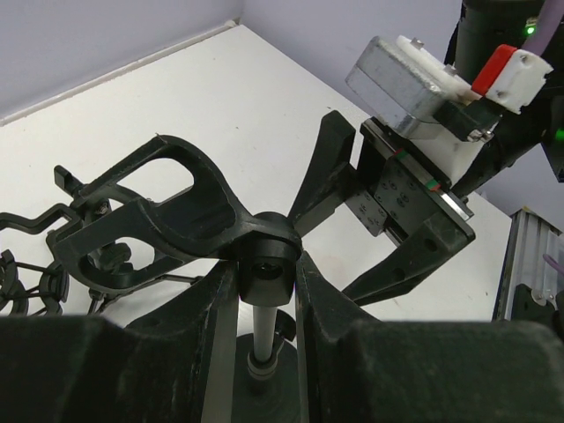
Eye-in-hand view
How much distance lies between the point at 429,62 and the black clip @ 168,207, point to point (centimeters)? Leave out the unit. If it isn't there, say "None". -> 11.2
